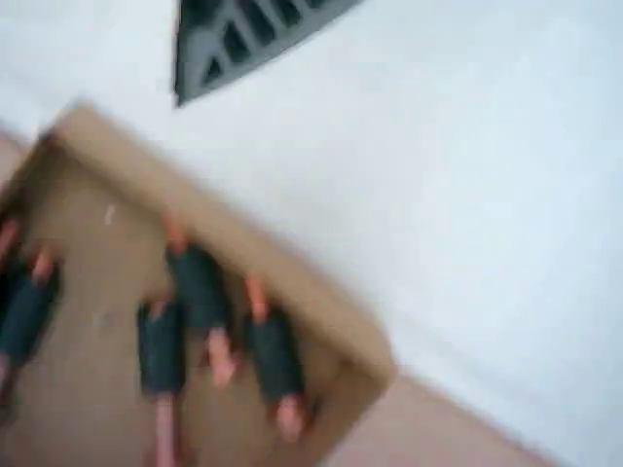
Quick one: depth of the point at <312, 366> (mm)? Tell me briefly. Depth: 350 mm.
